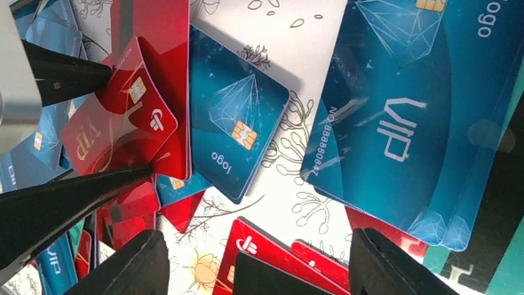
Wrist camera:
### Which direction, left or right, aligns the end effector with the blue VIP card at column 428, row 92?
Right, that's it.

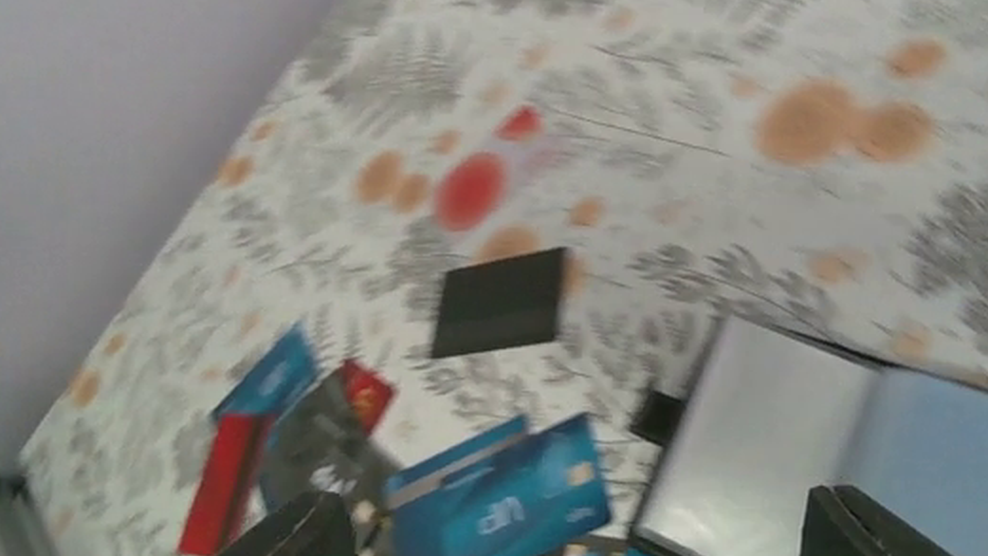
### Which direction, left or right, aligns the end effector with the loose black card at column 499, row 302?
Left, that's it.

